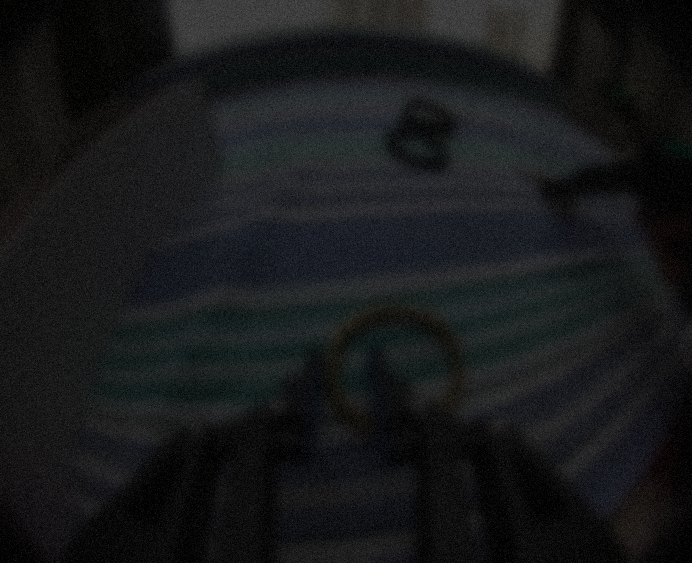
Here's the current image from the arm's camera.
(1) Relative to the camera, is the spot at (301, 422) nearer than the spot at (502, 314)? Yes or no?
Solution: Yes.
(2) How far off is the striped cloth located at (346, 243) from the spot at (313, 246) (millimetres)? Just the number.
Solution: 21
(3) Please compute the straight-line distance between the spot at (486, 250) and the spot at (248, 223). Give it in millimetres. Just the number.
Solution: 169
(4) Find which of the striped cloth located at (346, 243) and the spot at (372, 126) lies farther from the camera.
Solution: spot at (372, 126)
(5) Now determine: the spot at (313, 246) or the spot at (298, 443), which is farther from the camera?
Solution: spot at (313, 246)
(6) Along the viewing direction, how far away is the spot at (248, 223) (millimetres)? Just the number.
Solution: 176
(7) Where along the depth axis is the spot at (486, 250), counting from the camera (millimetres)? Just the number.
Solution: 168
